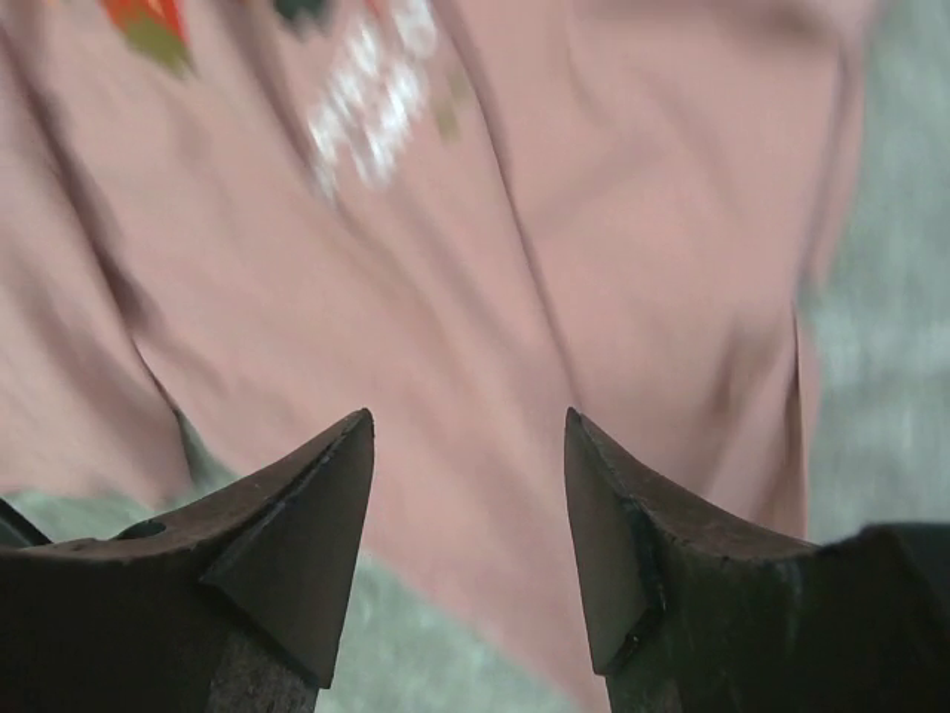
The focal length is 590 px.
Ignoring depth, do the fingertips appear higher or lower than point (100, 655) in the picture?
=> Higher.
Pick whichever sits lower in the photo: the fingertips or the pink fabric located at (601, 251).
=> The fingertips.
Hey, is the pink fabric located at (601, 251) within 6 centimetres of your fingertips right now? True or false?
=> False.
